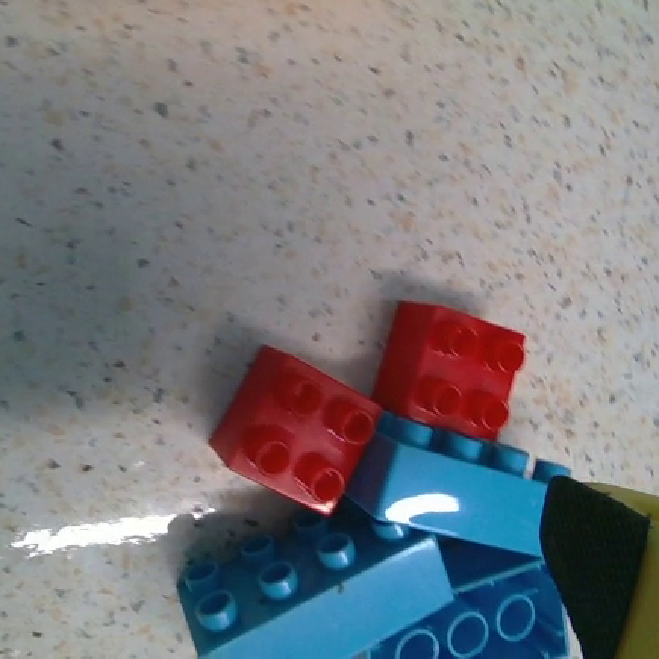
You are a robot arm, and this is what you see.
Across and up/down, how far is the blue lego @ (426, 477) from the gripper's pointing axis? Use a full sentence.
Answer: The in-plane displacement from the gripper axis to the blue lego @ (426, 477) amounts to 4 centimeters right and 3 centimeters down.
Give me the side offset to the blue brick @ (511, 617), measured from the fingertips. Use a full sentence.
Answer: In the left-right direction, the blue brick @ (511, 617) is displaced from the claw by 7 centimeters right.
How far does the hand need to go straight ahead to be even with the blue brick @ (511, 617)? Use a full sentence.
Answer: Only counting the approach direction, the blue brick @ (511, 617) is forward of the fingertip plane by 4 centimeters.
